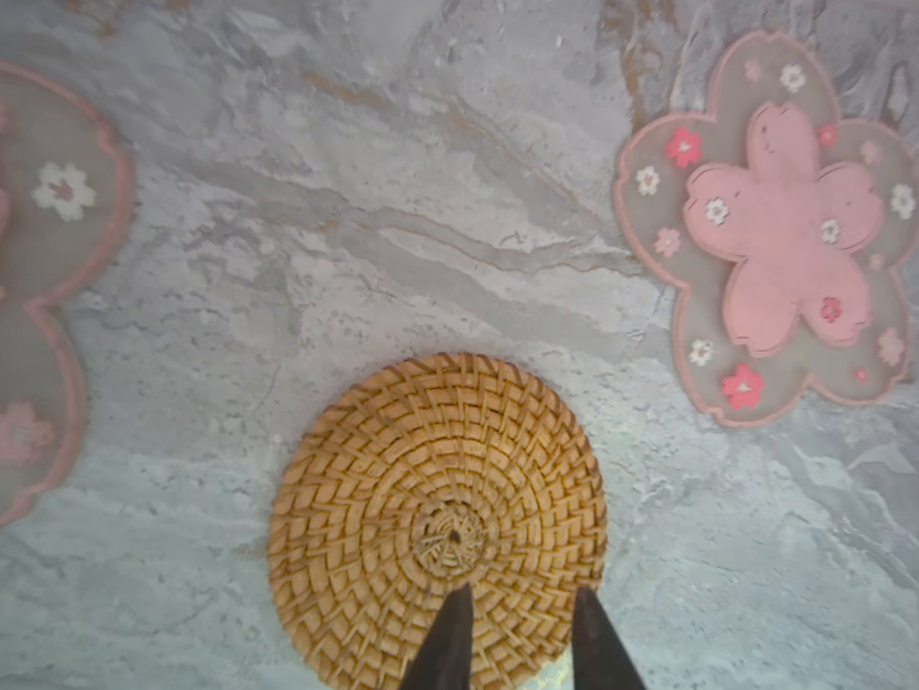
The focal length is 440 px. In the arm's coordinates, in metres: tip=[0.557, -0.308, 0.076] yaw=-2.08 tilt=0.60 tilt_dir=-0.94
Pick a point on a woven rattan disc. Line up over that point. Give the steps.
Woven rattan disc: at (437, 525)
Going straight down, the gripper lands at: (479, 533)
Offset right in the image ≈ -0.014 m
Offset up in the image ≈ 0.003 m
Image right, in the arm's axes = (cos(yaw), sin(yaw)) = (cos(-2.08), sin(-2.08)) = (-0.487, -0.873)
Image up, in the arm's axes = (-sin(yaw), cos(yaw)) = (0.873, -0.487)
Move = offset right * image right + offset up * image up = -0.014 * (-0.487, -0.873) + 0.003 * (0.873, -0.487) = (0.009, 0.011) m
Target = tip + move = (0.557, -0.308) + (0.009, 0.011) = (0.566, -0.297) m
Distance to move = sqrt(0.009^2 + 0.011^2) = 0.014 m
Lined up before the move (within 0.02 m)? 0.014 < 0.02, so yes
